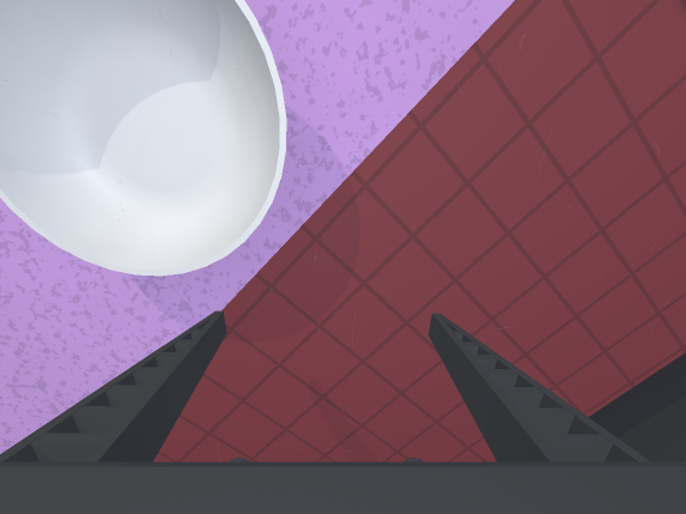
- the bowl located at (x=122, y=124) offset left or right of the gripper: left: 4.1 inches
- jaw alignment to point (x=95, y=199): left: 4.9 inches, up: 2.4 inches
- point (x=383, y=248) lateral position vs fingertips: right: 1.4 inches
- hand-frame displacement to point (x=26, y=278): left: 7.3 inches, up: 0.5 inches, forward: 1.4 inches
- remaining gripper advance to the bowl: 1.4 inches
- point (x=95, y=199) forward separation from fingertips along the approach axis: 1.1 inches
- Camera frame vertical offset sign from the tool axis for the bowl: up
